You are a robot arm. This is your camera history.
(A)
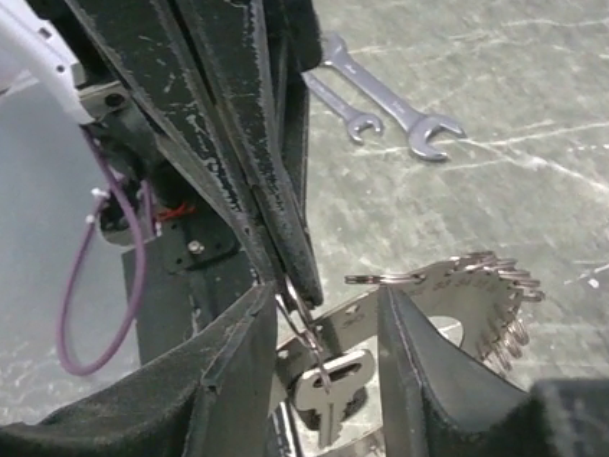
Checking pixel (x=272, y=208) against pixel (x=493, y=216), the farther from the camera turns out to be pixel (x=493, y=216).
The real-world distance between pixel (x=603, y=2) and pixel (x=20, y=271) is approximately 25 inches.
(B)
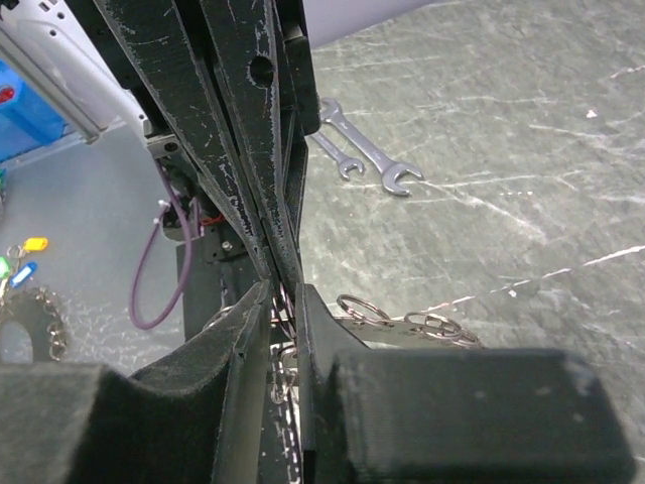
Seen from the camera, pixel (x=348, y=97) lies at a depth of 26 inches.
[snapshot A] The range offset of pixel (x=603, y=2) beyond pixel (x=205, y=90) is 17 inches.
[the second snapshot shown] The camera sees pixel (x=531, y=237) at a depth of 19 inches.
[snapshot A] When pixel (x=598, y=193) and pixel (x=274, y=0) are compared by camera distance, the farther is pixel (x=598, y=193).
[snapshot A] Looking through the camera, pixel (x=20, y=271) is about 26 inches away.
